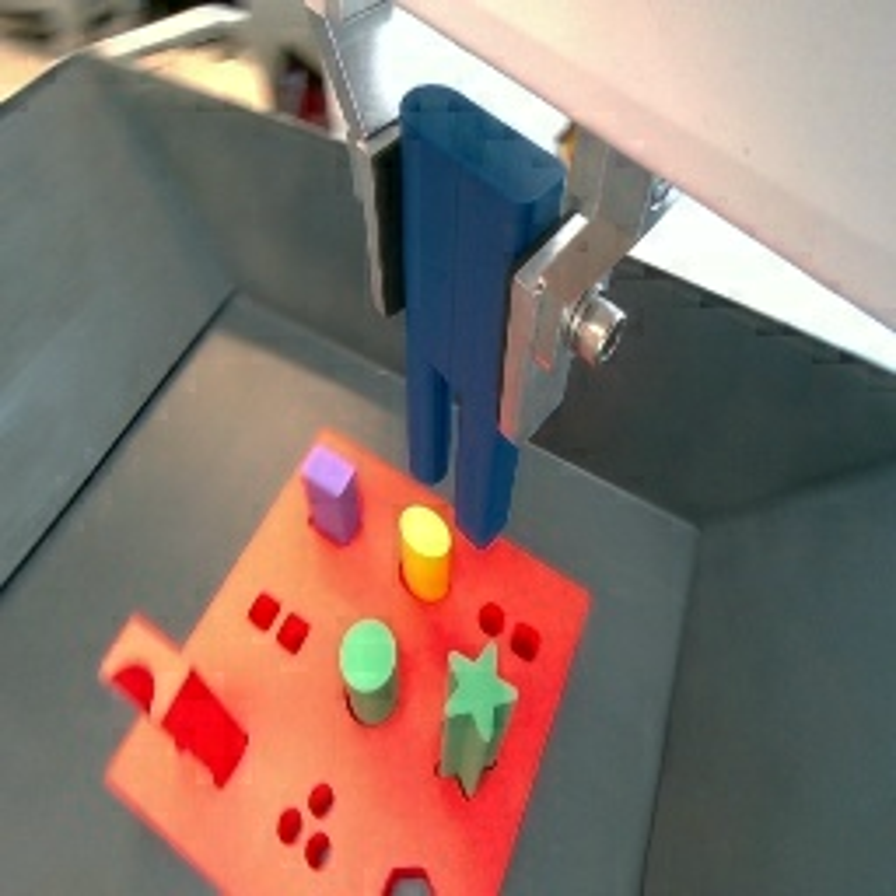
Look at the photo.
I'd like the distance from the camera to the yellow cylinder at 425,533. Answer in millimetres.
348 millimetres
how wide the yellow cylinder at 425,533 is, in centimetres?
3.0 centimetres
